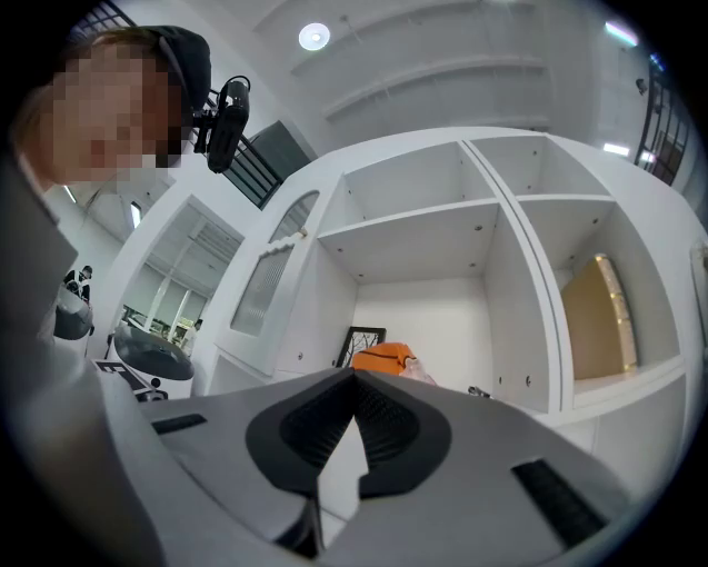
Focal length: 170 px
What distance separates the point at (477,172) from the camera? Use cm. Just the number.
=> 27.3
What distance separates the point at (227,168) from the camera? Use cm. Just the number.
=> 15.4
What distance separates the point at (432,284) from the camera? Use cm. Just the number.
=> 44.2
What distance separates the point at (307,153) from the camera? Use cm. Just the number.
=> 280.5
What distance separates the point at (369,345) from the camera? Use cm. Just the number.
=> 42.7
